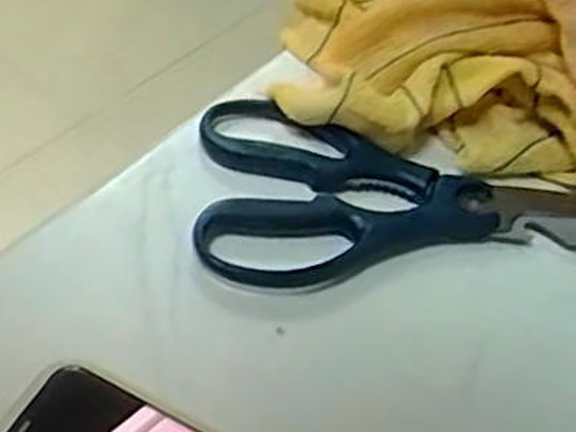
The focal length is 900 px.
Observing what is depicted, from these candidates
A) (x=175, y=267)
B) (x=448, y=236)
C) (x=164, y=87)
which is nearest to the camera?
(x=175, y=267)

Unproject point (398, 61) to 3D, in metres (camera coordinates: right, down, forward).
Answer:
(0.045, -0.063, 0.375)

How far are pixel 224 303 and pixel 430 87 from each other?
0.420 ft

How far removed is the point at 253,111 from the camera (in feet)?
1.214

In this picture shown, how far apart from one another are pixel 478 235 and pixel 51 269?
0.161 m

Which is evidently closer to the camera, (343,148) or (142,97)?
(343,148)

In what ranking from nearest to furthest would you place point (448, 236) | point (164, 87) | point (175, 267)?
point (175, 267), point (448, 236), point (164, 87)

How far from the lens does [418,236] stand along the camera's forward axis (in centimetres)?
34.3

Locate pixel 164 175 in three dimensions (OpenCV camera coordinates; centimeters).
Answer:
(-4.8, -1.6, 34.5)

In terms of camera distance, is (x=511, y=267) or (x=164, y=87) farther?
(x=164, y=87)

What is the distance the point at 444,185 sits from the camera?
0.357 m

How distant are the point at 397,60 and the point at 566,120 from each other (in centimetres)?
7.0

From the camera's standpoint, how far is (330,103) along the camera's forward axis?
356mm

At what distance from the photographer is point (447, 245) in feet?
1.137

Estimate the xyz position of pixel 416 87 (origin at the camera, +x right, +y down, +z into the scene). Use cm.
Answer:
(5.1, -5.2, 37.0)

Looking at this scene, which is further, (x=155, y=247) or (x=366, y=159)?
(x=366, y=159)

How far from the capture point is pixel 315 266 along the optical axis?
318 millimetres

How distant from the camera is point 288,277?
0.315 metres

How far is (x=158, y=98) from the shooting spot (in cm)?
156.8

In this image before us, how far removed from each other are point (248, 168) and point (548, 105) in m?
0.122

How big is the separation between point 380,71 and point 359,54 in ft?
0.046

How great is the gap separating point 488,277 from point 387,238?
41 mm

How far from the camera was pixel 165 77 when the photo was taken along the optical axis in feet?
5.134
